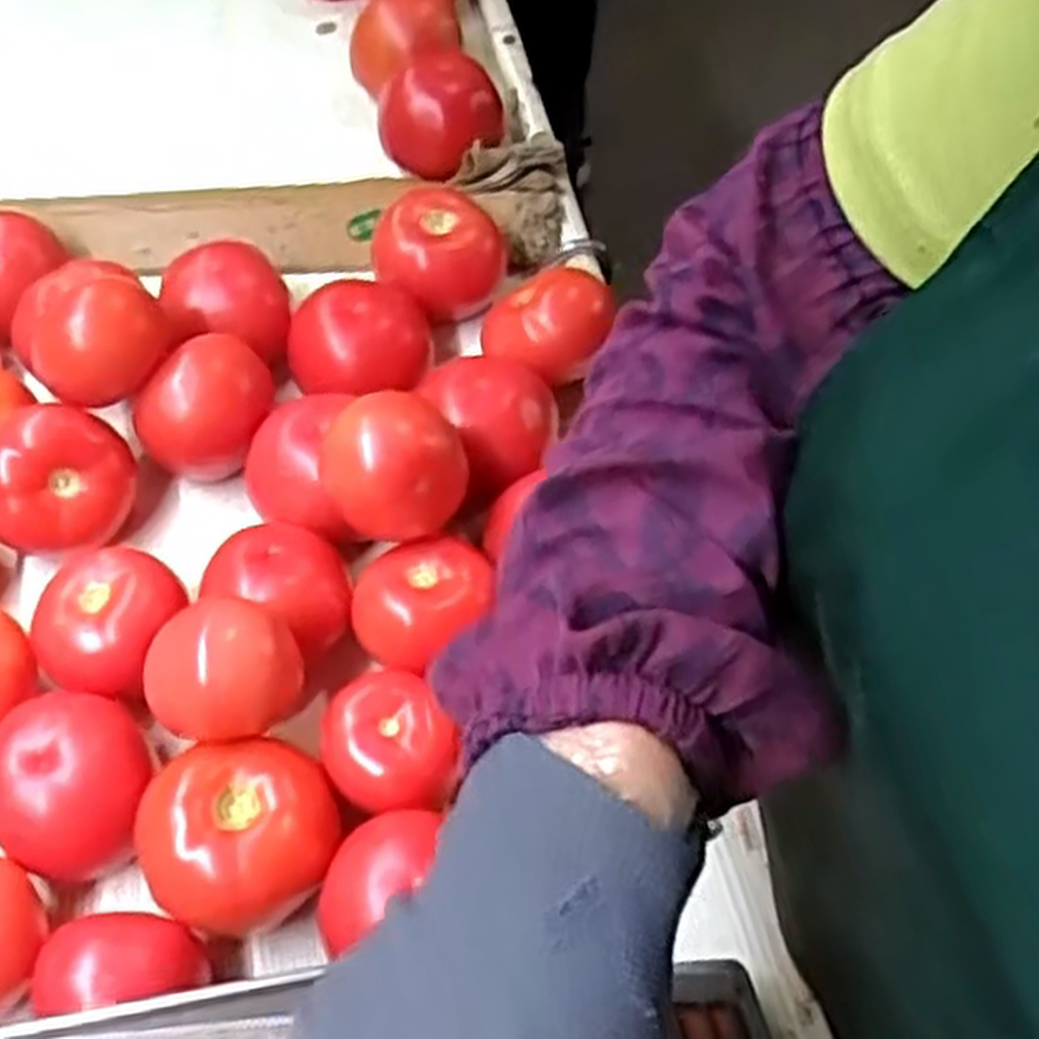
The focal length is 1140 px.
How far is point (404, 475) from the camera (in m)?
0.501
